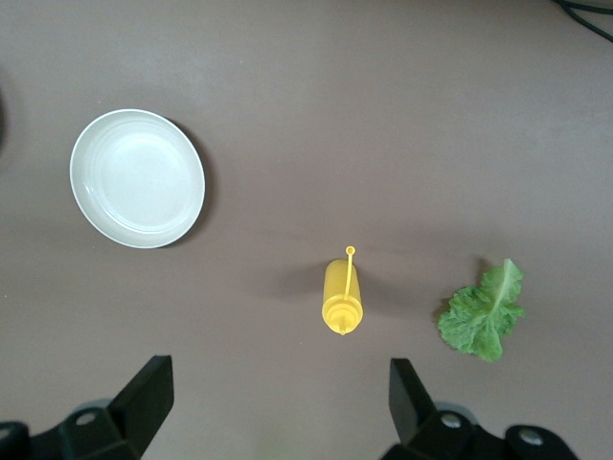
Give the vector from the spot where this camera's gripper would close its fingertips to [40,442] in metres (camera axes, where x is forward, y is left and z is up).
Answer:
(-0.060, 0.065, 0.001)

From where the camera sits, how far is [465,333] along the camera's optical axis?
56.7 cm

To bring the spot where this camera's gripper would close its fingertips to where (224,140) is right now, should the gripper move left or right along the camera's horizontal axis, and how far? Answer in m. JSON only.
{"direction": "left", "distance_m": 0.110}

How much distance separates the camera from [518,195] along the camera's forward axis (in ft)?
1.727

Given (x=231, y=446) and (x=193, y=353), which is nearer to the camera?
(x=193, y=353)

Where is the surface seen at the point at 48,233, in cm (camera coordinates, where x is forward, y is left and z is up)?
(58.4, 41.5, -0.3)

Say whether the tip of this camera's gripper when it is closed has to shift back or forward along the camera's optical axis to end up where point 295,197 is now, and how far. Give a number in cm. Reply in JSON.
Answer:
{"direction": "forward", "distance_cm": 38.3}

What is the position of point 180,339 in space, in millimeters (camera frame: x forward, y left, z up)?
(615, 214, -180)

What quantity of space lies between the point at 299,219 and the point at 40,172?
402 millimetres

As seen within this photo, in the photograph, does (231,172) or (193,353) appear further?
(193,353)

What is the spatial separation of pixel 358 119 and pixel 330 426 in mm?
510

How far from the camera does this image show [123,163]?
543 mm

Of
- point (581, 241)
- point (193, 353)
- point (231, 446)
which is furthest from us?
point (231, 446)

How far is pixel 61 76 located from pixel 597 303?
85.9 centimetres

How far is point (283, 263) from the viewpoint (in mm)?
572

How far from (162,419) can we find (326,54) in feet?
1.575

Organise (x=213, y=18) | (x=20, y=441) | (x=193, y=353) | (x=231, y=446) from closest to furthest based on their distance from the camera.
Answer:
(x=20, y=441) < (x=213, y=18) < (x=193, y=353) < (x=231, y=446)

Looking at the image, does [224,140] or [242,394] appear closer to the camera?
[224,140]

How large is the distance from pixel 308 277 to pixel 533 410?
17.19 inches

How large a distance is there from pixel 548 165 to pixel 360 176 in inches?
10.31

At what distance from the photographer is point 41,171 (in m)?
0.561

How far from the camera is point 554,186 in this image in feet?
1.706

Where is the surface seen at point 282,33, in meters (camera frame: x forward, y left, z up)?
(0.494, 0.036, 0.266)

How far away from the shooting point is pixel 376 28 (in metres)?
0.486

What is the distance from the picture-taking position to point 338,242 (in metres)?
0.559

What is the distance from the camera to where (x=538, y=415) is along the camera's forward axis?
609 mm

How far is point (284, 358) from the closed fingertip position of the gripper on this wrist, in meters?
0.474
